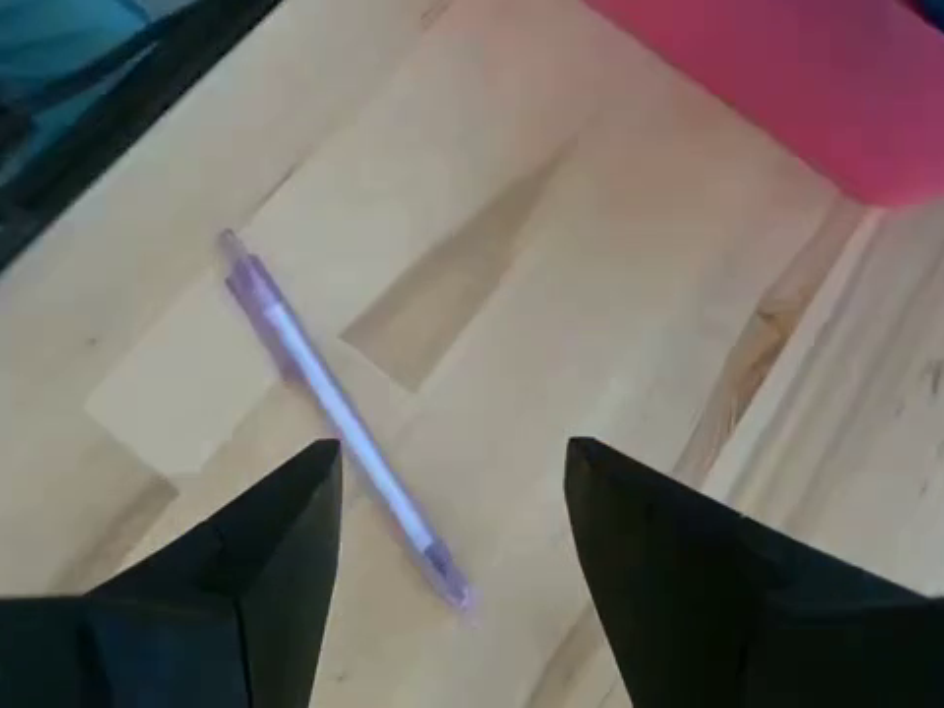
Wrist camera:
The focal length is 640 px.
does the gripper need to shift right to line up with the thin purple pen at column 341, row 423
No.
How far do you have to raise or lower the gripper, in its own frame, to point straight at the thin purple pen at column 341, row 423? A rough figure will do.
0.04 metres down.
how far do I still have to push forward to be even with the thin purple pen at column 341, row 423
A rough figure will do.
0.09 metres.
